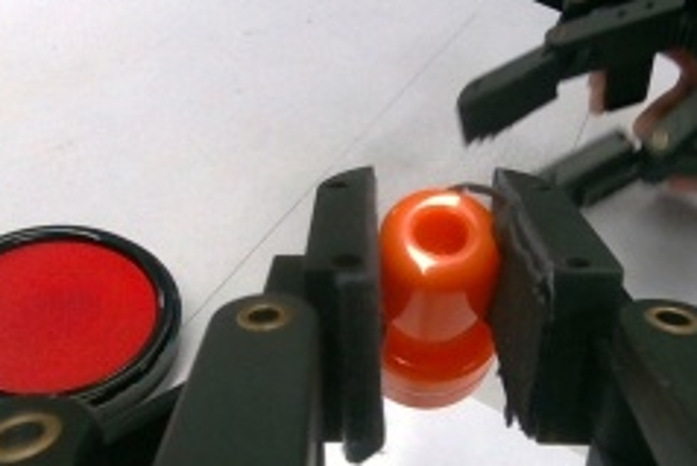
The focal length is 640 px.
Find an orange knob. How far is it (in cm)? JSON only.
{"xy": [437, 247], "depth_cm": 10.3}
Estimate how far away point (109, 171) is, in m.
0.239
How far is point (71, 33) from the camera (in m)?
0.292
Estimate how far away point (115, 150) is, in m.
0.248
